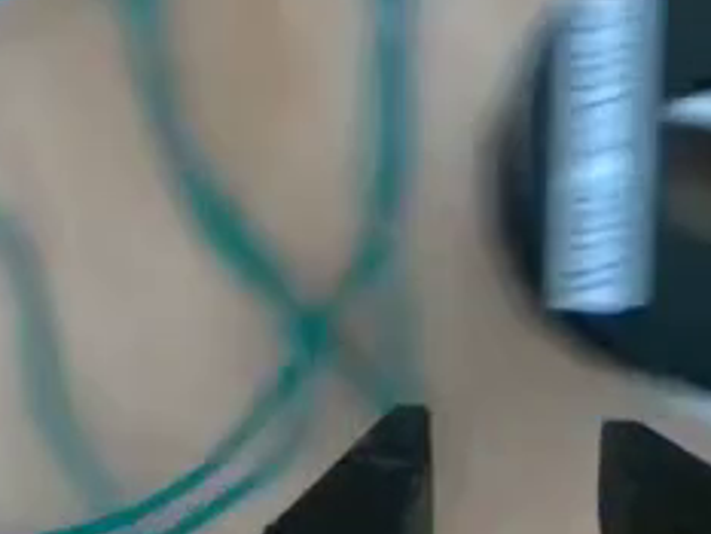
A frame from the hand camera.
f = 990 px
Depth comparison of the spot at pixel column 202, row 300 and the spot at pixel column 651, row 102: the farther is the spot at pixel column 202, row 300.
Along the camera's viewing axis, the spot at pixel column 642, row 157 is 13.3 cm out.
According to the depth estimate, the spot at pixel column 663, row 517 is 8.0 cm from the camera.
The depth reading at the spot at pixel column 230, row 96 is 17.1 cm.
